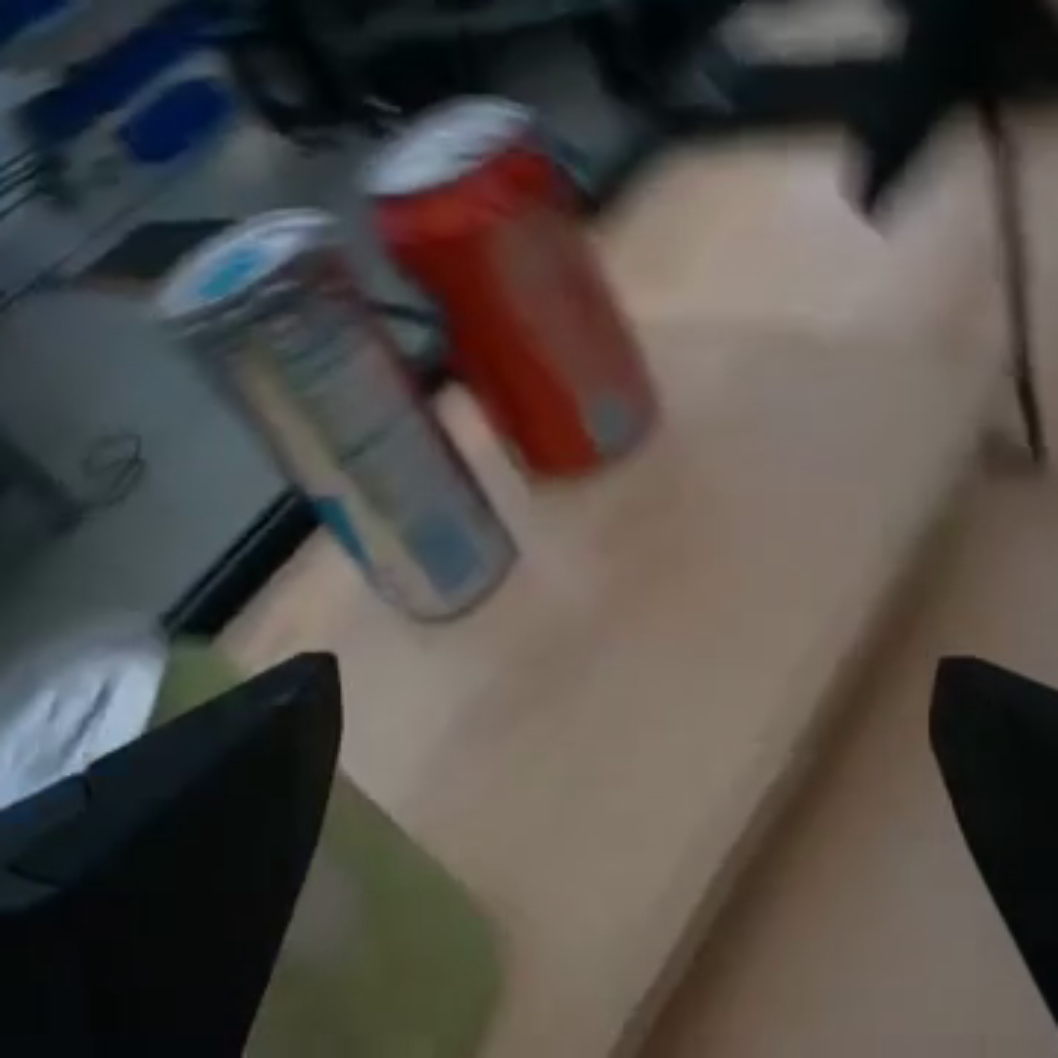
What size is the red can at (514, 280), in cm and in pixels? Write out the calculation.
Real span: about 13.2 cm
Edge pixels: (426, 113), (608, 459)
Apparent span = sqrt((608 - 426)^2 + (459 - 113)^2) = 391 px
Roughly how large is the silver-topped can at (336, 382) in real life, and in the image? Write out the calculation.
Real span: about 13.9 cm
Edge pixels: (221, 237), (496, 585)
Apparent span = sqrt((496 - 221)^2 + (585 - 237)^2) = 444 px
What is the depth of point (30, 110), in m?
4.057
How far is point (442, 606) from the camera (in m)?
0.327
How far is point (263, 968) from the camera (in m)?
0.086
